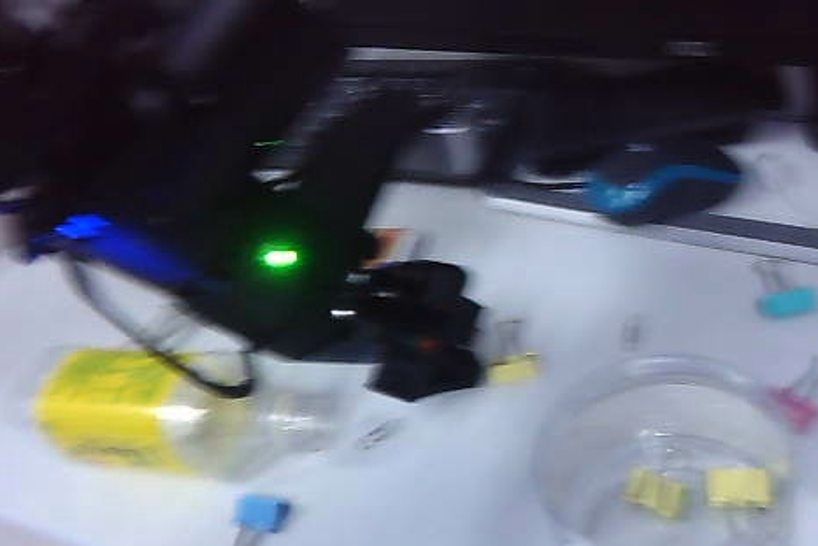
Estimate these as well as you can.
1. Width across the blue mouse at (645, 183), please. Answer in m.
0.042 meters
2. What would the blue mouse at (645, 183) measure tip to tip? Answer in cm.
9.0 centimeters
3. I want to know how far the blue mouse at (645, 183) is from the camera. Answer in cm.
45.6 centimeters
